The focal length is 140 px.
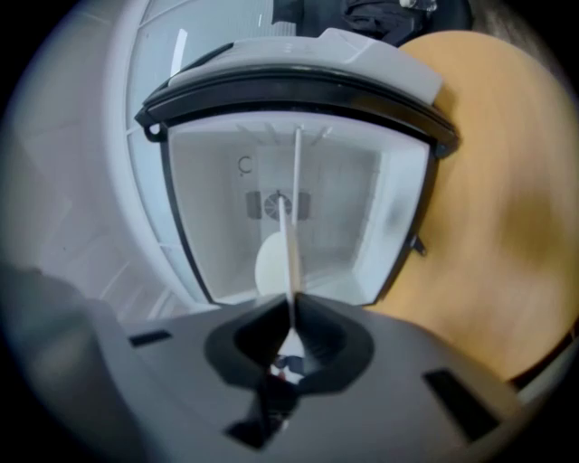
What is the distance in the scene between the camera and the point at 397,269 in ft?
0.83

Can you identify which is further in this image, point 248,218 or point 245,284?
point 248,218

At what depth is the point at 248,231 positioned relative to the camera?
0.43 meters

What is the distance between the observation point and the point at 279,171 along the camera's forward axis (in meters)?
0.35

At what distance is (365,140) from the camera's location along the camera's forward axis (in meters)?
0.19

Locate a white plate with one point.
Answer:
[274, 265]

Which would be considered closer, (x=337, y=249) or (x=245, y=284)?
(x=245, y=284)

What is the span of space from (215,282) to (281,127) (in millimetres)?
345

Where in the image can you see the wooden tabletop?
[507,226]

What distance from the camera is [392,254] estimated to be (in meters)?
0.24

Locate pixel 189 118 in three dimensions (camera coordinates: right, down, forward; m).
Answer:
(-0.135, -0.146, 0.125)

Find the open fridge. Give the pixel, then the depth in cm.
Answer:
[388, 217], 25.7 cm

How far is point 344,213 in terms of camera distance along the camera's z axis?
0.41 m

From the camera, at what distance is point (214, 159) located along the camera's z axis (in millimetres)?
263

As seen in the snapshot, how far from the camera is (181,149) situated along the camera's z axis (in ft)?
0.53

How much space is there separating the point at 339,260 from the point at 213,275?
0.38 m

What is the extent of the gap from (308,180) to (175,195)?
1.025 feet

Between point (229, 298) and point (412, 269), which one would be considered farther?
point (229, 298)

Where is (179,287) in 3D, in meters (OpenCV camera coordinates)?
(-1.476, 0.772, 1.422)

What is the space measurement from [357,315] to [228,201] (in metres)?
0.38
